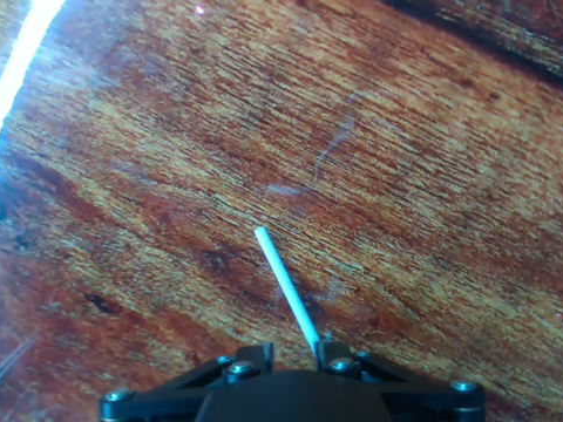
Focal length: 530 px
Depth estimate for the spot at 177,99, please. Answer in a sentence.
The distance from the camera to the spot at 177,99 is 27.5 cm.
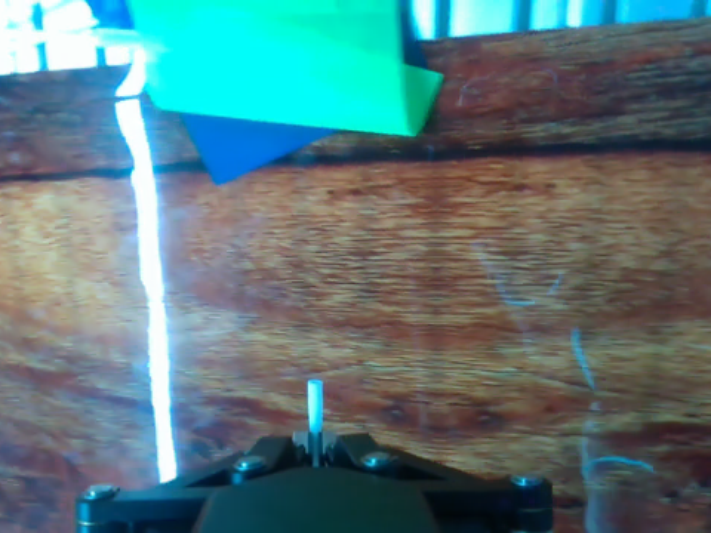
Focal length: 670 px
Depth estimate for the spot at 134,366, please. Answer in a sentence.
The distance from the camera to the spot at 134,366 is 44.7 cm.
